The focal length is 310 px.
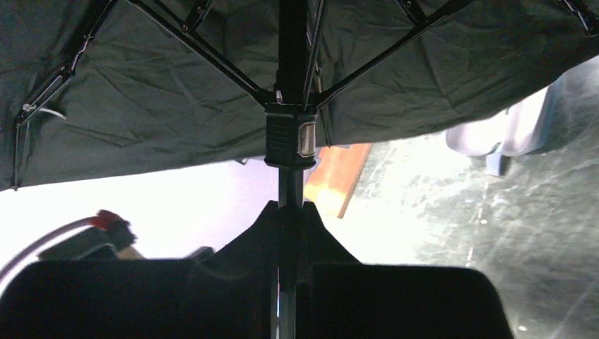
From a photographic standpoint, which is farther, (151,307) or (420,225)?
(420,225)

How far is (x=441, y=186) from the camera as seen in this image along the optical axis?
1.770ft

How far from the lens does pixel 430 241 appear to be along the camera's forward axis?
520mm

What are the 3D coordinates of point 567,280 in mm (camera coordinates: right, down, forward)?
(302, 129, 348)

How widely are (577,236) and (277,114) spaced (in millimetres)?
418

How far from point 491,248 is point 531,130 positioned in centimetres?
18.0

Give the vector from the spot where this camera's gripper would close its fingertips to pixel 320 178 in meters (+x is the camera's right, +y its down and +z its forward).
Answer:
(0.050, 0.011, 0.743)

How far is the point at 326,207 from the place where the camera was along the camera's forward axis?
80.9 cm

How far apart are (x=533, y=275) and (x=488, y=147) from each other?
20.0 cm

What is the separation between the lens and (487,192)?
1.523 ft

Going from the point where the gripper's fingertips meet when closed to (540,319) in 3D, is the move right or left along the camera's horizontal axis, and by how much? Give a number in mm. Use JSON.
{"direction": "right", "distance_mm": 283}

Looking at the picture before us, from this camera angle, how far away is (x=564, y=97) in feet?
1.376

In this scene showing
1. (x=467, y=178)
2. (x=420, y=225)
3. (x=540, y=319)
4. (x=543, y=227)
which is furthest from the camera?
(x=420, y=225)

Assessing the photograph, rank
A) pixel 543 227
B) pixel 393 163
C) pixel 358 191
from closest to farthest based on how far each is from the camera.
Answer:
pixel 543 227 → pixel 393 163 → pixel 358 191

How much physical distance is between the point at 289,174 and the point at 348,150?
2.327 feet

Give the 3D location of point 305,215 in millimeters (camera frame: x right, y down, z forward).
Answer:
(0, 18, 119)

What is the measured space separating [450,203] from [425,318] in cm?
53.8

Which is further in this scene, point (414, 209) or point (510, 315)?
point (414, 209)

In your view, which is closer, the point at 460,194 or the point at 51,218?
the point at 460,194

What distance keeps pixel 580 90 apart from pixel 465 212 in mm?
222

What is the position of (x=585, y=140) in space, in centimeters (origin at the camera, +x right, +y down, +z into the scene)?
(35.2, -3.4, 38.1)

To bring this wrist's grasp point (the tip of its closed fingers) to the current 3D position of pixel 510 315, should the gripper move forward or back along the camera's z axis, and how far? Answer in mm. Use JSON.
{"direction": "forward", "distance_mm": 234}

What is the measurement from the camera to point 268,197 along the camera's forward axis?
2.948ft

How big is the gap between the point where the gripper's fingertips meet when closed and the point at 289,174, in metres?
0.033

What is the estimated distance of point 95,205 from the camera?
2.301 ft

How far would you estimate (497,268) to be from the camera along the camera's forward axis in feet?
1.362

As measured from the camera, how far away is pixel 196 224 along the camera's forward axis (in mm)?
805
